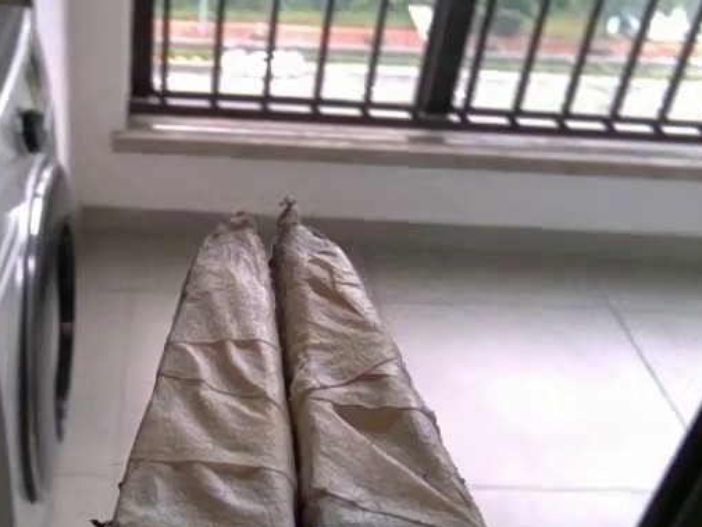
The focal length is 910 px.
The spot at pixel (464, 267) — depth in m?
About 2.6 m.
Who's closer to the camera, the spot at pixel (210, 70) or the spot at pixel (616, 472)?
The spot at pixel (616, 472).
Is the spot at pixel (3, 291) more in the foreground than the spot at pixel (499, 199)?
Yes.
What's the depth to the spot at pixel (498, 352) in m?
About 2.4 m.
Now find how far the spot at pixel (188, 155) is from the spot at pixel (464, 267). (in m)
About 0.8 m.
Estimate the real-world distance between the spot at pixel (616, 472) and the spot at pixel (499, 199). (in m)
About 0.9 m.
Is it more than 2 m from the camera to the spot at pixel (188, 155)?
Yes.
